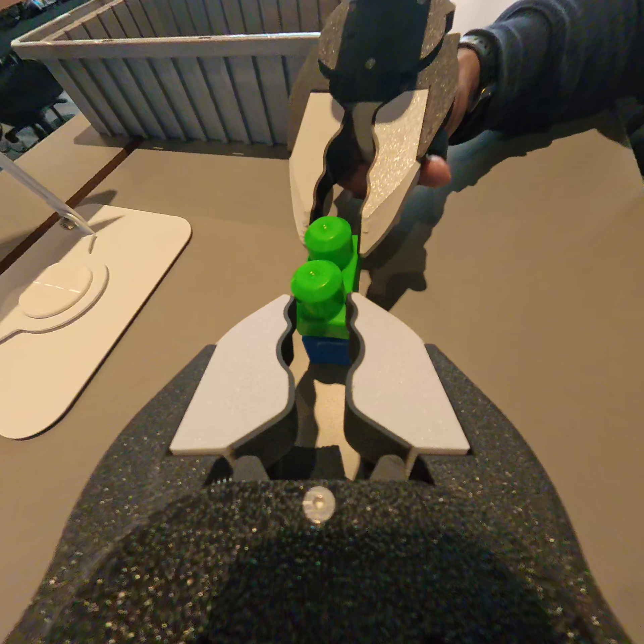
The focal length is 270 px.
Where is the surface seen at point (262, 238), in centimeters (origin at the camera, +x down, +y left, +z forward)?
(-8.3, 5.9, 26.7)

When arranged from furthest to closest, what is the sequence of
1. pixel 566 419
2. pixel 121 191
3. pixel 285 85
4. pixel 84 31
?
1. pixel 84 31
2. pixel 121 191
3. pixel 285 85
4. pixel 566 419

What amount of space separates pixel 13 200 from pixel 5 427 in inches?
12.41

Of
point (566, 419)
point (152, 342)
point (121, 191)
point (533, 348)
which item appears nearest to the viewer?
point (566, 419)

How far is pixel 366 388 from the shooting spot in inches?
3.21

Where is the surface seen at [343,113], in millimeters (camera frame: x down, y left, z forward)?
(-123, -13, 160)

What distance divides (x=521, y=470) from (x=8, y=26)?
2120 mm

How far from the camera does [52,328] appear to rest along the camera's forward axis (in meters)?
0.229

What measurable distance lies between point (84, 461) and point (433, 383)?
228 millimetres

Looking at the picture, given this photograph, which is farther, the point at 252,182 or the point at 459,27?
the point at 459,27

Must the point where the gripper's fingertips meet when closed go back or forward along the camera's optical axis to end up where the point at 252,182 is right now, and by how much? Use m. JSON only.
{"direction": "forward", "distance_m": 0.160}

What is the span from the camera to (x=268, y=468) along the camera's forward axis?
0.181 feet

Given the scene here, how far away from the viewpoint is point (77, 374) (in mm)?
209

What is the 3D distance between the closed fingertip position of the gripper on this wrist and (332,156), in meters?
0.098

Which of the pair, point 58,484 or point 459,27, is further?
point 459,27

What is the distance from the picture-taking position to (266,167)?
0.324 meters

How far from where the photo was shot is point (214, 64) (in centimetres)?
28.2

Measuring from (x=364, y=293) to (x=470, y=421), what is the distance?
16.2 centimetres

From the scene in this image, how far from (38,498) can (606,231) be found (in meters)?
0.468

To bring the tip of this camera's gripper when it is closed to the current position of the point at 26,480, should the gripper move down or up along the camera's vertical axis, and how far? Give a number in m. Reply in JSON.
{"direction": "down", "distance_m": 0.112}

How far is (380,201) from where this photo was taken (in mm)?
147

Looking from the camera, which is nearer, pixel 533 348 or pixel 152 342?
pixel 533 348

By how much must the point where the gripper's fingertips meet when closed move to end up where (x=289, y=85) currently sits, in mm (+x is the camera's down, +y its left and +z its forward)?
(-239, 33, 129)

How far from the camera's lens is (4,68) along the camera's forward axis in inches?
54.43

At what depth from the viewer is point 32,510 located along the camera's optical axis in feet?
0.556

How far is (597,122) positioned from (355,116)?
1.083 feet

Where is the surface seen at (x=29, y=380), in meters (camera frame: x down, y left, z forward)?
(0.045, 0.228, 0.210)
